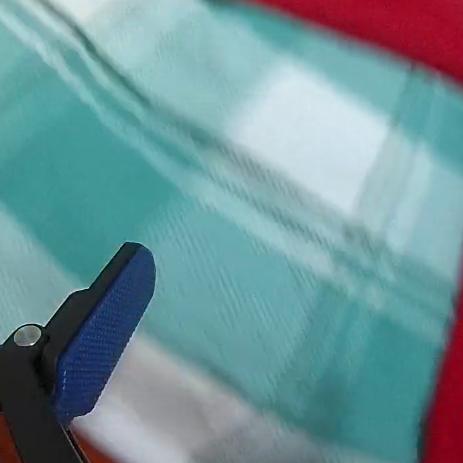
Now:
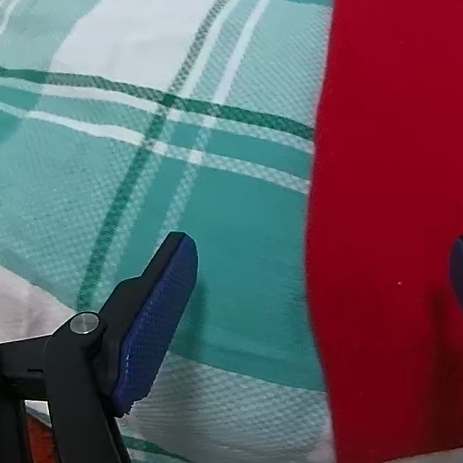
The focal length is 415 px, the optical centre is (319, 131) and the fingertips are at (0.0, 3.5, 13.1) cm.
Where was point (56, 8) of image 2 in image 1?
[218, 49]
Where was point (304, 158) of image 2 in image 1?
[446, 318]
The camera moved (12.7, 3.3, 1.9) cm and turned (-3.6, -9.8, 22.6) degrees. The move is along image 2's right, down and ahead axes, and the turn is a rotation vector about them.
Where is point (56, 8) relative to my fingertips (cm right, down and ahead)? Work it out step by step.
Same point in image 1: (218, 49)
Lens distortion: too large to triangulate
Depth ≈ 20.7 cm
Right of the camera ≈ -15.9 cm
Down from the camera ≈ -7.4 cm
From the fingertips = (right, down, depth) - fingertips = (-15.9, -7.4, 20.7) - (0.0, 3.5, 13.1) = (-15.9, -10.9, 7.6) cm
Is that point where the fingertips would close? no
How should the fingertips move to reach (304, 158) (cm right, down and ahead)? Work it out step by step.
Same point in image 1: (446, 318)
Lens distortion: too large to triangulate
Depth ≈ 15.8 cm
Right of the camera = (x - centre x) * depth / focal length = (304 - 319) * 15.8 / 415 = -0.6 cm
Down from the camera = (y - centre y) * depth / focal length = (158 - 131) * 15.8 / 415 = 1.0 cm
From the fingertips = (right, down, depth) - fingertips = (-0.6, 1.0, 15.8) - (0.0, 3.5, 13.1) = (-0.6, -2.5, 2.7) cm
Is that point where the fingertips would close? no
